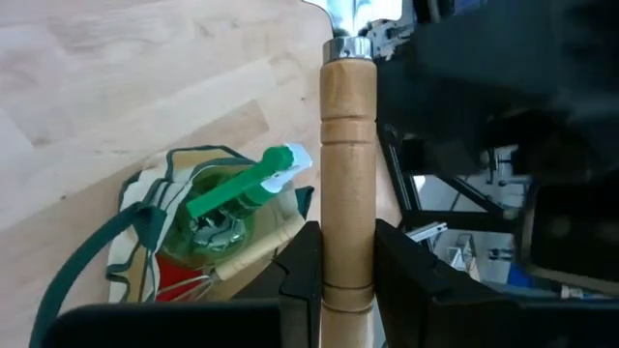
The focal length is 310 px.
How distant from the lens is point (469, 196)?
2.186 ft

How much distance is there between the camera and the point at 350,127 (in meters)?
0.086

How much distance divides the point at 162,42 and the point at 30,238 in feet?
0.754

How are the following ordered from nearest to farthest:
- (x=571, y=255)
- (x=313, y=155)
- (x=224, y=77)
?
(x=571, y=255) < (x=224, y=77) < (x=313, y=155)

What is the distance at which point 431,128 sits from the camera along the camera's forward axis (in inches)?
5.00

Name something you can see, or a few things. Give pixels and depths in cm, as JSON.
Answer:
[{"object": "wooden-handled silver trowel", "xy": [347, 174], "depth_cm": 8.7}, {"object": "green spray bottle", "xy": [244, 189], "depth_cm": 19.9}]

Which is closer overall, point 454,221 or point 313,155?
point 313,155

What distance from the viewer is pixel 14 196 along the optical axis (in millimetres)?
251

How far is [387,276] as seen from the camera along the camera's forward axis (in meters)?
0.077

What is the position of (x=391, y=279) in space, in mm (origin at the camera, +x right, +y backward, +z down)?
(19, -75, 25)

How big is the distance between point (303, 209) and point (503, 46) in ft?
0.784

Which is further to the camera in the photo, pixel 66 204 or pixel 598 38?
pixel 66 204

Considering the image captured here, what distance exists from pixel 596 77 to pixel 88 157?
13.85 inches

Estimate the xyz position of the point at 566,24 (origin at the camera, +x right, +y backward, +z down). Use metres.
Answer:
(0.066, -0.080, -0.039)

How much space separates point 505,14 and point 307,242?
79 mm

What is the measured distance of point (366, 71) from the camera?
8.8 centimetres

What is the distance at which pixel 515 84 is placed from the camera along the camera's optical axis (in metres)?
0.084

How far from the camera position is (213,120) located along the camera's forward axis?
391 millimetres
